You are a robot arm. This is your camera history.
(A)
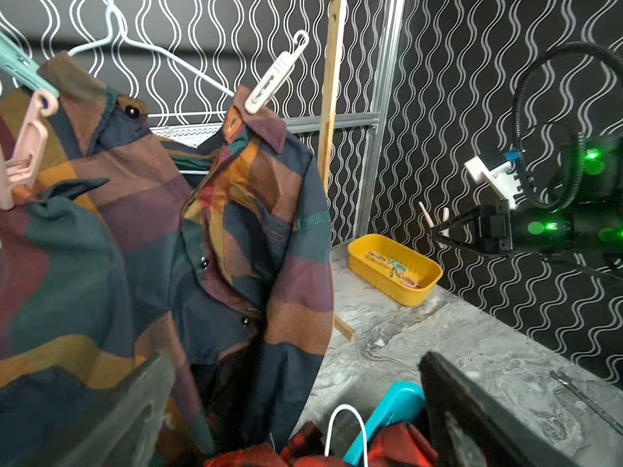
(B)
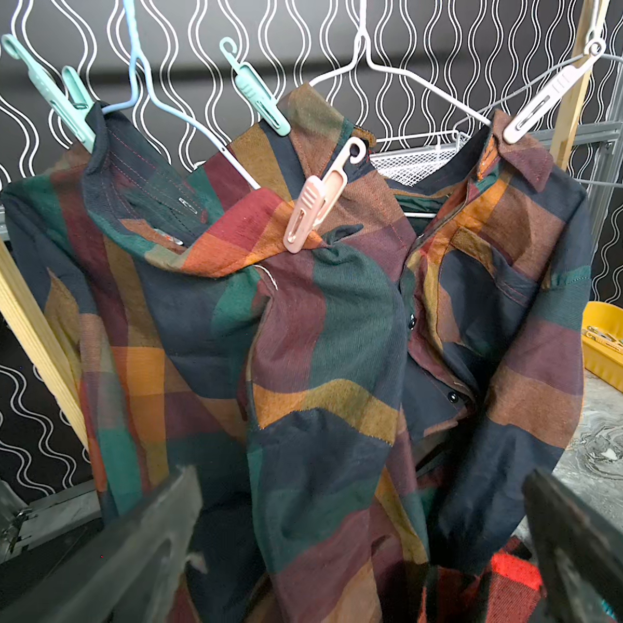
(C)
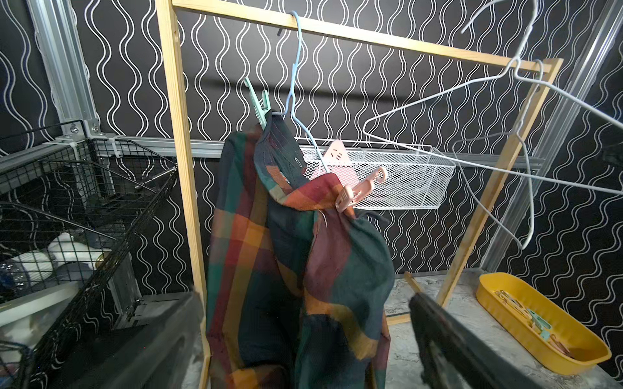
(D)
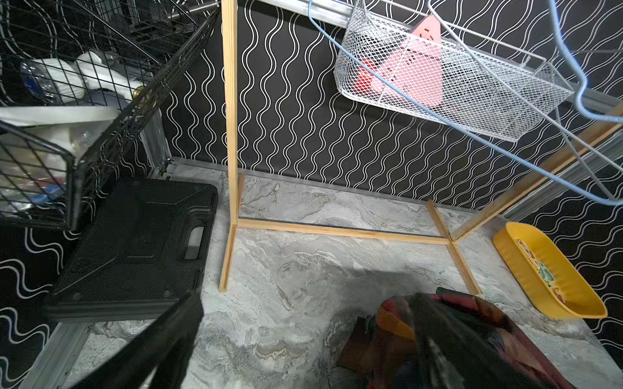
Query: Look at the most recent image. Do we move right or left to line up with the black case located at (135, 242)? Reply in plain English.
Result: That's left.
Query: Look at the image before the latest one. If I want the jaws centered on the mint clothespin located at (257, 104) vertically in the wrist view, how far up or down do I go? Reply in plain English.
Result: Approximately 40 millimeters up.
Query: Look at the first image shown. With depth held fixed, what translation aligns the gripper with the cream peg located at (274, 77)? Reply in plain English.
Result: It needs 21 millimeters left and 90 millimeters up.
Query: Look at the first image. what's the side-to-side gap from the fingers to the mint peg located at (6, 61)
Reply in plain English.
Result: About 243 millimeters left.
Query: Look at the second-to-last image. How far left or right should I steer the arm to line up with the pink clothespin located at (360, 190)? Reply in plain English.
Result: Best guess: 53 millimeters right.
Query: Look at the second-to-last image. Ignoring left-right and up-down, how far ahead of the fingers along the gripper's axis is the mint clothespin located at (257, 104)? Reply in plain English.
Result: 275 millimeters or so.
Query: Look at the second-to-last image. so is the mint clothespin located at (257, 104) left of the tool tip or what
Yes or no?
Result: yes
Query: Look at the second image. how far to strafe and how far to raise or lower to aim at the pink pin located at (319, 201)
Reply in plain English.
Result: Correction is 25 millimeters left and 42 millimeters up.
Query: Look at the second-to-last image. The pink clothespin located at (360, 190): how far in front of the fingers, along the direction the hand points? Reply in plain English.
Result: Approximately 128 millimeters.
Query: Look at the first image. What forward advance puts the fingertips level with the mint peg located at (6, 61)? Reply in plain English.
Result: Estimated 186 millimeters.
